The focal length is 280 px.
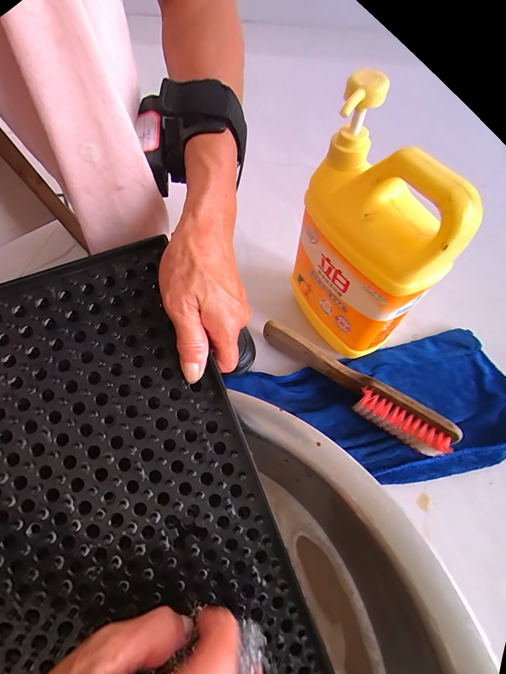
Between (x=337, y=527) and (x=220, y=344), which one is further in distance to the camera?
(x=337, y=527)

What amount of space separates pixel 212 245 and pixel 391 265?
135 millimetres

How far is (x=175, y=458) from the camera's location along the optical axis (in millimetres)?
203

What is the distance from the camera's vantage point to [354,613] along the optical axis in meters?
0.22

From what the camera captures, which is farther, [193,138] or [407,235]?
[407,235]

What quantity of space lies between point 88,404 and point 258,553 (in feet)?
0.53

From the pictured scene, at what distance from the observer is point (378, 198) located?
0.23 m

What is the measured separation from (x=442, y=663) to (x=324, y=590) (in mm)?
85

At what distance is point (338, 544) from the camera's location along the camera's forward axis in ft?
0.79

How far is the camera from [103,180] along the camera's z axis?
194mm

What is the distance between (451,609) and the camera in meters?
0.17

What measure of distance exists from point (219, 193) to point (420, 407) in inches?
10.68

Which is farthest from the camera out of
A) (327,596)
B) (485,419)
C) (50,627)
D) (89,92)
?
(485,419)

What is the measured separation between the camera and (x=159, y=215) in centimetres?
23.5

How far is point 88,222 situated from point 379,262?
23.0 cm

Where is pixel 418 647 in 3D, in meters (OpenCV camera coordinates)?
(0.103, 0.194, 0.178)

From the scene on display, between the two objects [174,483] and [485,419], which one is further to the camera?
[485,419]

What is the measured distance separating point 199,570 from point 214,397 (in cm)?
11.7

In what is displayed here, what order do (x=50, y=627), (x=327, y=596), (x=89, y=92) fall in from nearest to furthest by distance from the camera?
1. (x=89, y=92)
2. (x=50, y=627)
3. (x=327, y=596)

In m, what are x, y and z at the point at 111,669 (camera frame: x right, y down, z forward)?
(-0.069, 0.163, 0.140)

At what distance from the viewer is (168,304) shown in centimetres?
18.5

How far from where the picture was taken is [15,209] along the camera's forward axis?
0.36 meters

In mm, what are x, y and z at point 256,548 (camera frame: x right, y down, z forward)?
(2, 149, 201)
